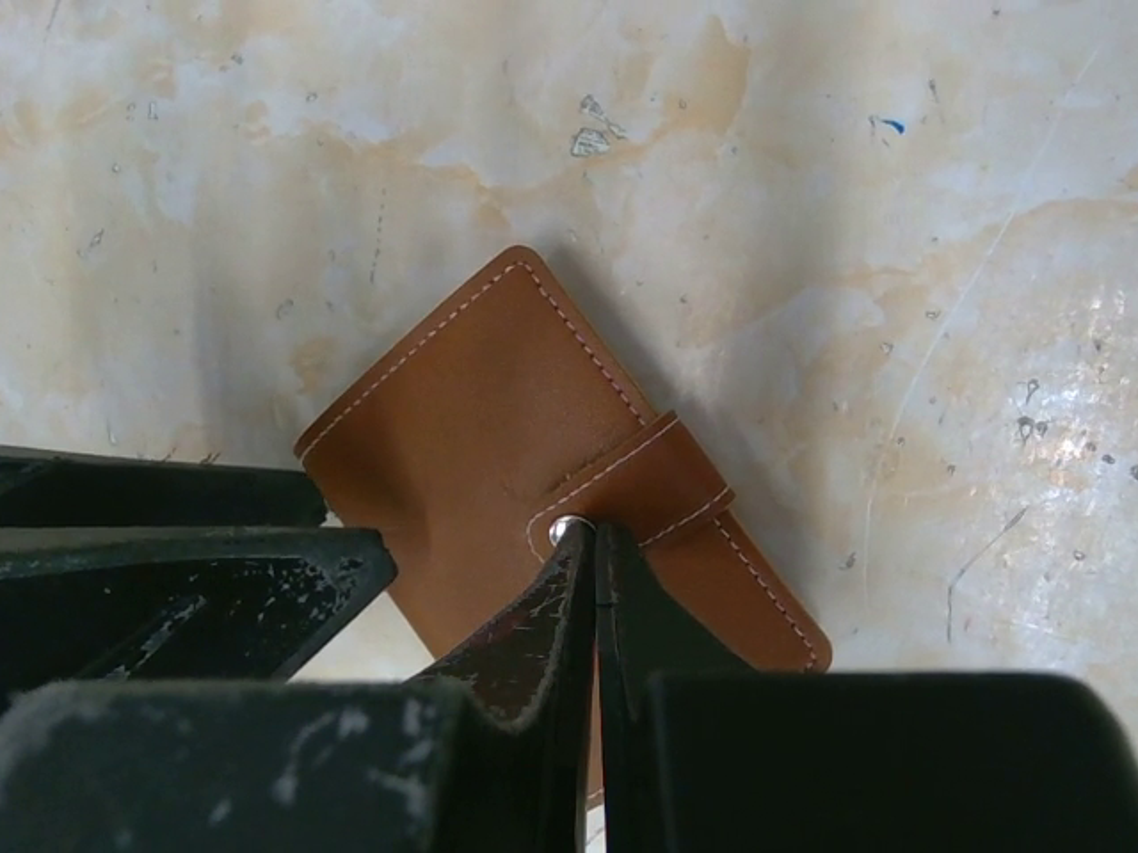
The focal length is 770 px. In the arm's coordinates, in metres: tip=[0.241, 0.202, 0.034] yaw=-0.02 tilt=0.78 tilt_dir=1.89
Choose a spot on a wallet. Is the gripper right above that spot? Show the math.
Wallet: pixel (491, 436)
Where the gripper would land: (634, 510)
Offset right in the picture ~ -0.027 m
Offset up in the picture ~ 0.017 m
Picture right, in the arm's axes = (cos(yaw), sin(yaw)) = (cos(-0.02), sin(-0.02)) = (1.000, -0.020)
Picture up, in the arm's axes = (-sin(yaw), cos(yaw)) = (0.020, 1.000)
Move = offset right * picture right + offset up * picture up = -0.027 * (1.000, -0.020) + 0.017 * (0.020, 1.000) = (-0.027, 0.018) m
Goal = tip + move = (0.241, 0.202) + (-0.027, 0.018) = (0.214, 0.220) m
Length of the move = sqrt((-0.027)**2 + 0.018**2) = 0.032 m
Lined up (within 0.02 m)? 0.032 >= 0.02, so no
